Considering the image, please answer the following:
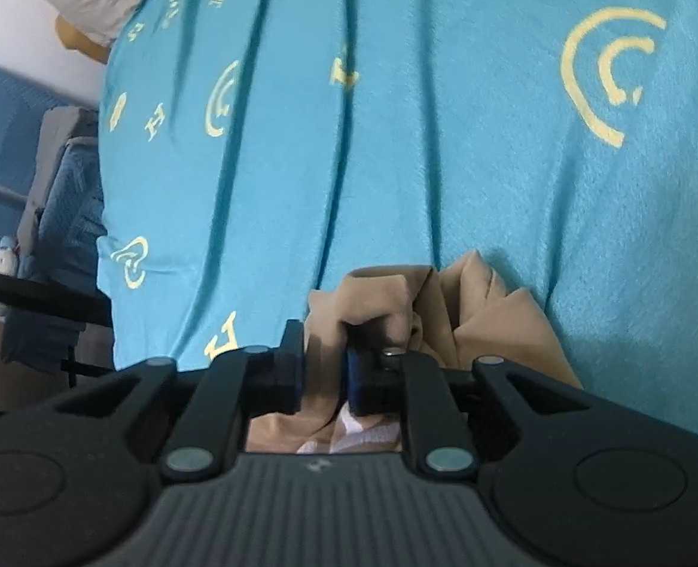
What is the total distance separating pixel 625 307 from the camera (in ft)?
0.448

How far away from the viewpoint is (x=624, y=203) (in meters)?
0.141

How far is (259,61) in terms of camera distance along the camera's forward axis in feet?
1.125

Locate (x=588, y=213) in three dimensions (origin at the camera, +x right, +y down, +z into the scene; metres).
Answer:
(0.092, -0.024, 0.152)

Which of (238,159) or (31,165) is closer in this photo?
(238,159)

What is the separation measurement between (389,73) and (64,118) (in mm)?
1101

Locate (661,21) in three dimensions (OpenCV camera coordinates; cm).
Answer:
(14.7, -11.2, 13.9)

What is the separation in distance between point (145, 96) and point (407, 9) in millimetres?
468

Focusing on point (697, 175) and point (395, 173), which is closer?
point (697, 175)

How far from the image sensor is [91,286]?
1.091 meters

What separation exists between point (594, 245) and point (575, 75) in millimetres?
80

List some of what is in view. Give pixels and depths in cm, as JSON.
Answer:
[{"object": "tan garment", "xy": [493, 327], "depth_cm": 13.4}, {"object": "blanket", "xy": [493, 124], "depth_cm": 19.0}]

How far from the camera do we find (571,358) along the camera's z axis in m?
0.147

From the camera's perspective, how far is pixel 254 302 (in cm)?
28.2

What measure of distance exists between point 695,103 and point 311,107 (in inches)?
8.95

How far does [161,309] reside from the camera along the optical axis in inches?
14.55

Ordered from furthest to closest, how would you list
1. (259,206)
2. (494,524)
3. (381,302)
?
(259,206), (381,302), (494,524)

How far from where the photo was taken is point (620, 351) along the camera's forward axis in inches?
5.32
